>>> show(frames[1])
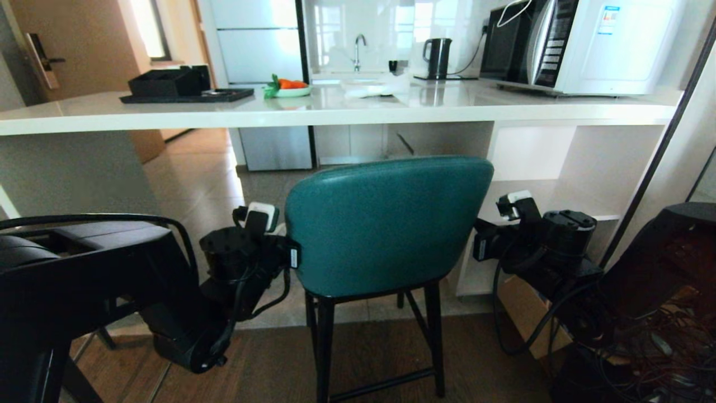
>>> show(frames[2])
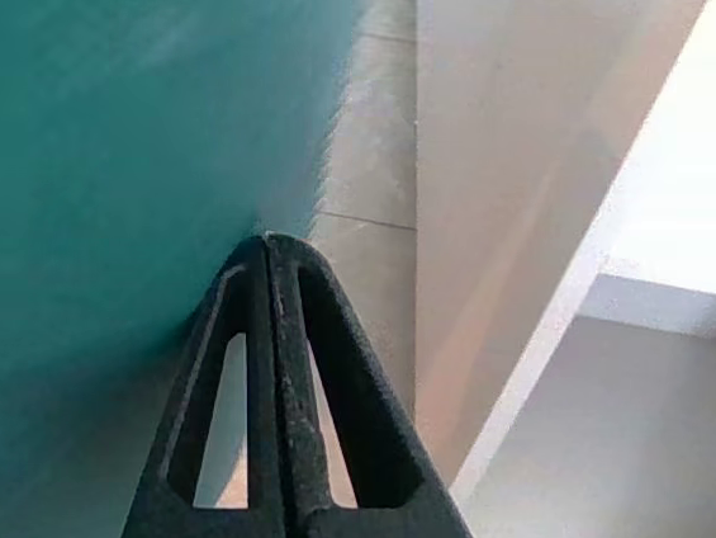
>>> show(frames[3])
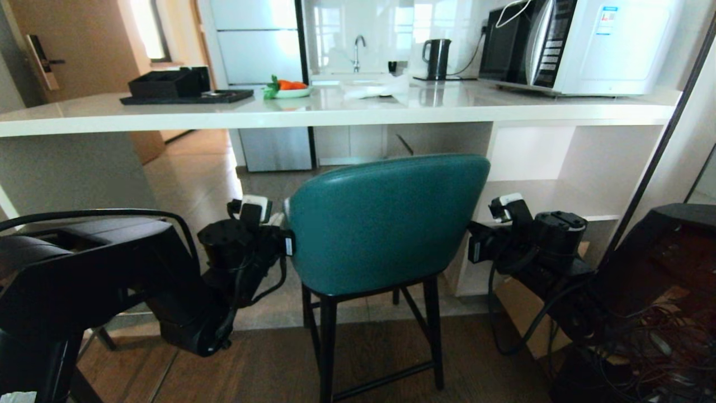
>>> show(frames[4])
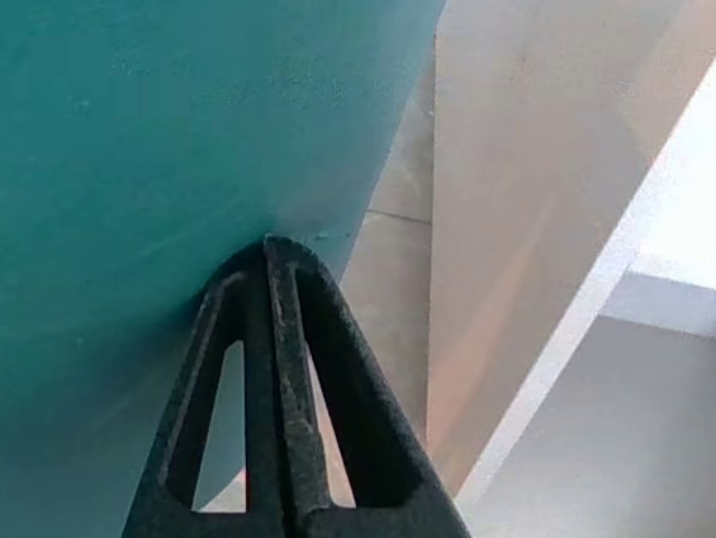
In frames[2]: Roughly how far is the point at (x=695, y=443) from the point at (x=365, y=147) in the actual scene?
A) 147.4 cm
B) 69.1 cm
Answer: B
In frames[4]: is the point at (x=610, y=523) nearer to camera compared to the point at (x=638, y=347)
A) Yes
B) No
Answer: A
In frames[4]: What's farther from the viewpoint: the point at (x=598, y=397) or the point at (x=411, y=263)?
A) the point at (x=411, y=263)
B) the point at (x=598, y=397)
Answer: A
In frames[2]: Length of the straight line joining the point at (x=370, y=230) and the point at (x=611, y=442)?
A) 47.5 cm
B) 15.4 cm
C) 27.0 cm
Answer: A
